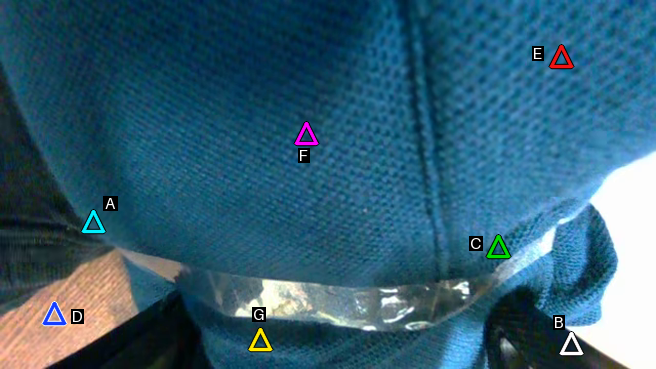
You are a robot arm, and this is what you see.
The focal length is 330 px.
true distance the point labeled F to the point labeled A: 2.0 inches
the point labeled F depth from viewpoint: 1.8 inches
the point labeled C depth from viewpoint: 2.2 inches
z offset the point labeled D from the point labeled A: 3.1 inches
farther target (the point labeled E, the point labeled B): The point labeled B
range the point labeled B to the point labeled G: 2.4 inches
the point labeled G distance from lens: 2.7 inches
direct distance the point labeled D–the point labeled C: 7.0 inches
